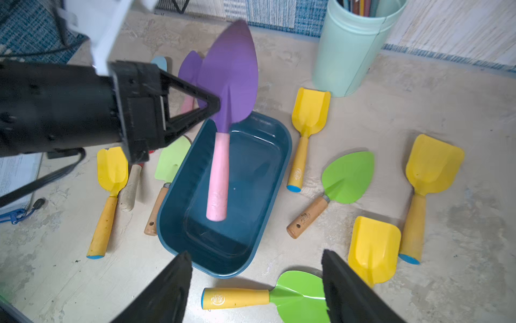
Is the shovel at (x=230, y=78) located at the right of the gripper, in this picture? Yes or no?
no
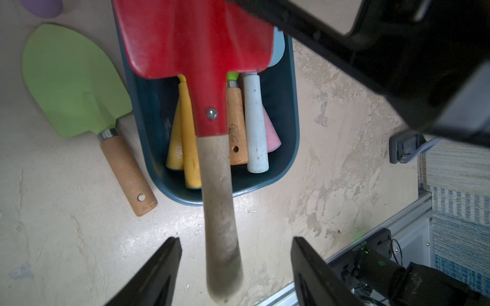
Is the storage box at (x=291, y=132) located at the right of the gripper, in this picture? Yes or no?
yes
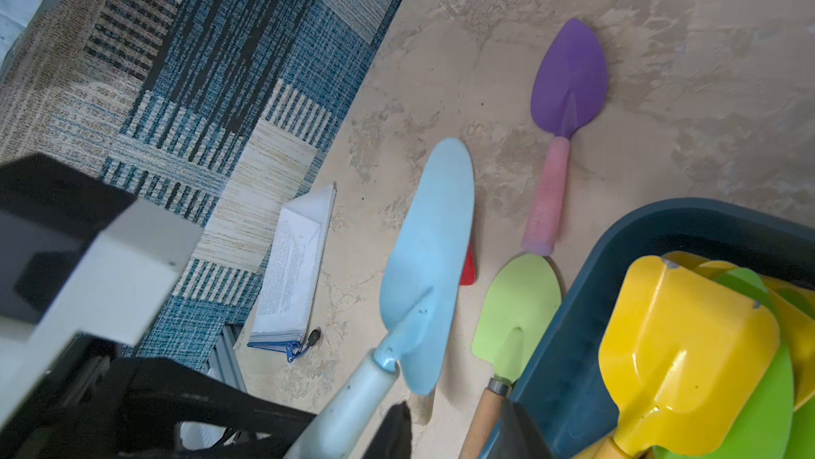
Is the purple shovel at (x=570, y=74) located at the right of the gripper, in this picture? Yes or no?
yes
